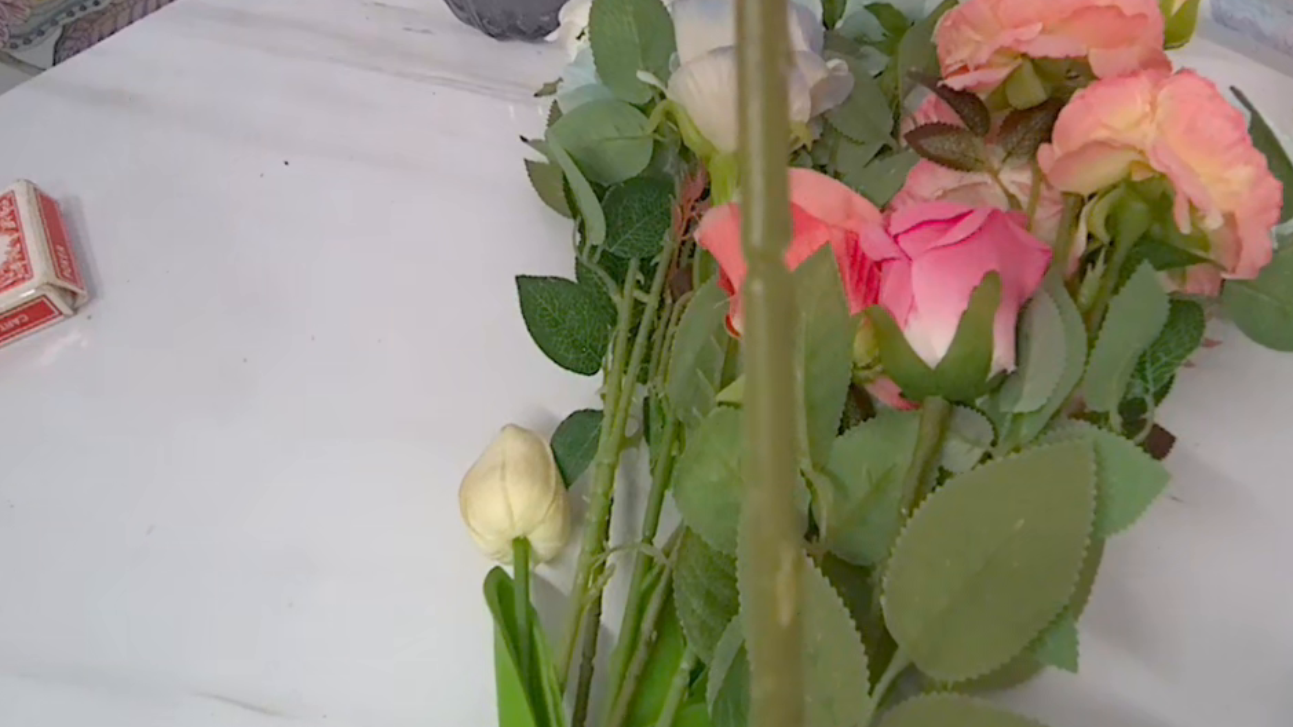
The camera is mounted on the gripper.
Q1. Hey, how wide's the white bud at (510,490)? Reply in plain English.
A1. 3.4 cm or so.

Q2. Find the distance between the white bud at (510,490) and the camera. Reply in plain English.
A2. The white bud at (510,490) sits about 29.6 cm away.

